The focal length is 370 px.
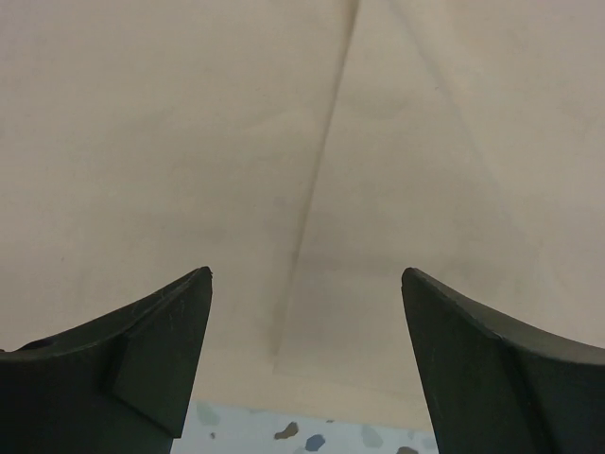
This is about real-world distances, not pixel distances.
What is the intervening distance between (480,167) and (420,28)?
0.095m

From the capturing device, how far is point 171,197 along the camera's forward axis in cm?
23.5

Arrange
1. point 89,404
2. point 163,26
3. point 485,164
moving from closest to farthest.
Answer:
point 89,404 < point 163,26 < point 485,164

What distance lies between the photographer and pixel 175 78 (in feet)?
0.735

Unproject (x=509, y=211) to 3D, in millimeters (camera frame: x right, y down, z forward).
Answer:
(134, -14, 248)

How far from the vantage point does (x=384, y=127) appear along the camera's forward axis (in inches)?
9.23

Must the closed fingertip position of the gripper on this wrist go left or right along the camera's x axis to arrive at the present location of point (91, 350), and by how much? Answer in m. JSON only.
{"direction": "left", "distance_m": 0.040}

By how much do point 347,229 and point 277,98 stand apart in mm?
93

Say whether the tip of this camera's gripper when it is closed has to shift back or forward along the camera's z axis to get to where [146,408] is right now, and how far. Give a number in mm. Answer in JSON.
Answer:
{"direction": "back", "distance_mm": 60}

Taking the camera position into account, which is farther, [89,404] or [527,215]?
[527,215]

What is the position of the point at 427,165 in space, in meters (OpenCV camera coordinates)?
(0.076, -0.043, 0.240)

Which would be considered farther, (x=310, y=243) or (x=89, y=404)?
(x=310, y=243)

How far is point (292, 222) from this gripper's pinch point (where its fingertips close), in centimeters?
9.5

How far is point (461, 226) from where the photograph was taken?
0.248 meters

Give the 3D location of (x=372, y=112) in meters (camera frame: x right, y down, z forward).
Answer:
(0.039, -0.076, 0.233)

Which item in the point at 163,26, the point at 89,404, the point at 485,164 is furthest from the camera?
the point at 485,164

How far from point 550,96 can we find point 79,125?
0.298m

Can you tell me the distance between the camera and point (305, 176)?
0.776ft

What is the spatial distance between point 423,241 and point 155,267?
177 mm

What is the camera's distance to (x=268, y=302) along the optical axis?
24.7cm

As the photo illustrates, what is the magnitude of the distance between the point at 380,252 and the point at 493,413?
0.172m

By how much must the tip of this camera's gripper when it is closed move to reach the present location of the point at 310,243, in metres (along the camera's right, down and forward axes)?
(0.002, -0.011, 0.094)

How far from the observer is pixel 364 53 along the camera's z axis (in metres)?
0.228

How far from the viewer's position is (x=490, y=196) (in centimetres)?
24.6

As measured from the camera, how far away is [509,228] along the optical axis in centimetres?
24.9

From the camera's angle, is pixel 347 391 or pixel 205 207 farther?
pixel 347 391

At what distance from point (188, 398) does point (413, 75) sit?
21.6 centimetres
